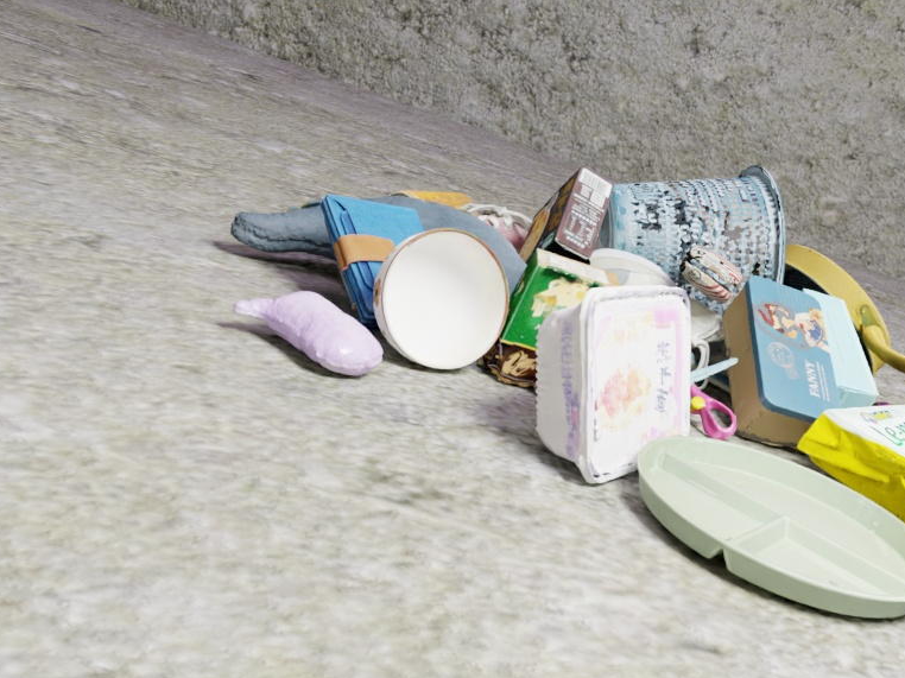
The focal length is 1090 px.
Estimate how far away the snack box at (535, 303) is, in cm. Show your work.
Edges: (574, 259), (514, 386)
Actual size ≈ 12.3 cm
Apparent size = √((574 − 514)² + (386 − 259)²) = 140 px
Distance from the camera = focal length × actual size / apparent size = 1090 × 12.3 / 140 = 95.8 cm
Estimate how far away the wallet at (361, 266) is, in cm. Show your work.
Edges: (372, 201), (372, 327)
Actual size ≈ 11.2 cm
Apparent size = 327 − 201 = 126 px
Distance from the camera = focal length × actual size / apparent size = 1090 × 11.2 / 126 = 96.9 cm
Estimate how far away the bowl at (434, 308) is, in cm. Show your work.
Edges: (442, 228), (442, 370)
Actual size ≈ 11.7 cm
Apparent size = 370 − 228 = 142 px
Distance from the camera = focal length × actual size / apparent size = 1090 × 11.7 / 142 = 89.8 cm
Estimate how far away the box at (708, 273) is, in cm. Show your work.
Edges: (686, 257), (738, 292)
Actual size ≈ 6.6 cm
Apparent size = √((738 − 686)² + (292 − 257)²) = 63 px
Distance from the camera = focal length × actual size / apparent size = 1090 × 6.6 / 63 = 114.2 cm
